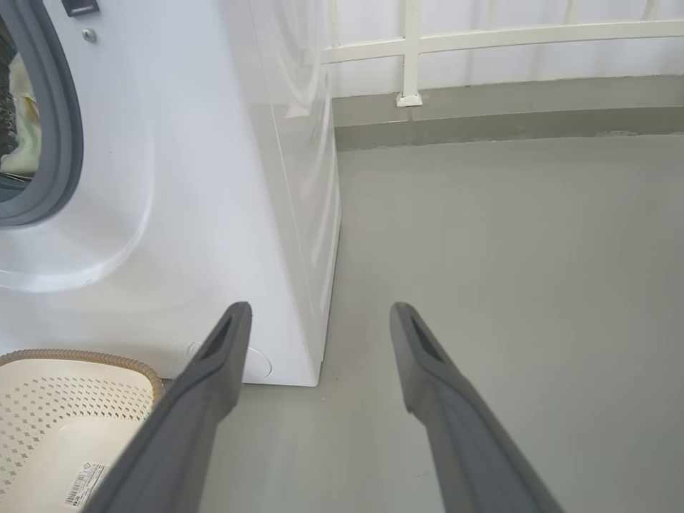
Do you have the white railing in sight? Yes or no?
yes
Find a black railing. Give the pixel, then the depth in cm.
not visible
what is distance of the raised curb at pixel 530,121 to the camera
95.2 cm
